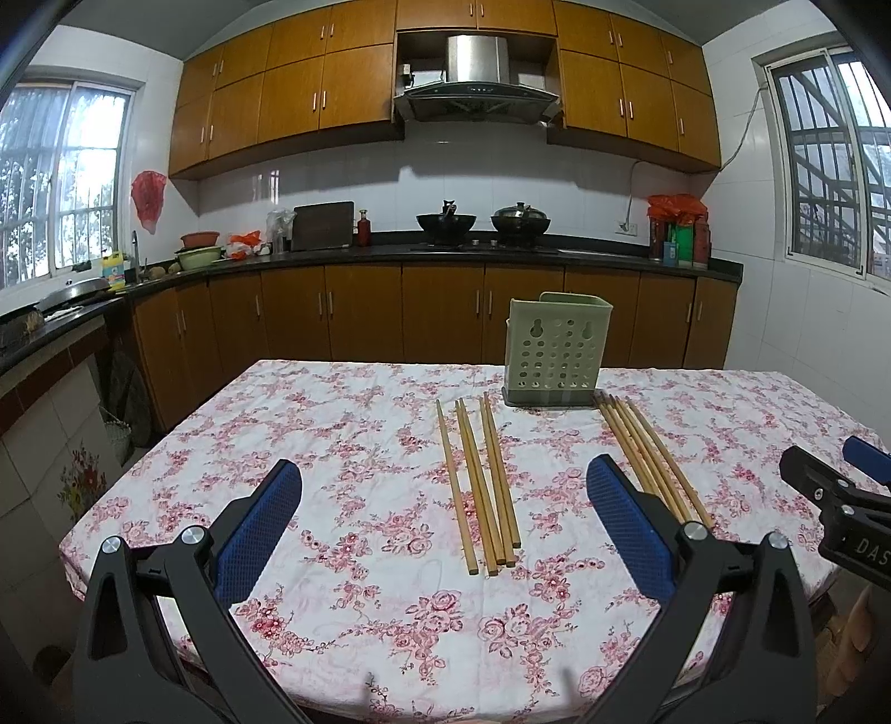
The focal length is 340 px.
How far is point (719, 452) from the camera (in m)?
0.317
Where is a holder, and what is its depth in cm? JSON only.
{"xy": [553, 347], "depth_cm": 42.2}
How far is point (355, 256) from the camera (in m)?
1.526
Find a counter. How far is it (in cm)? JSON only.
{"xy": [346, 612], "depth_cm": 17.6}
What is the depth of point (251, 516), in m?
0.077
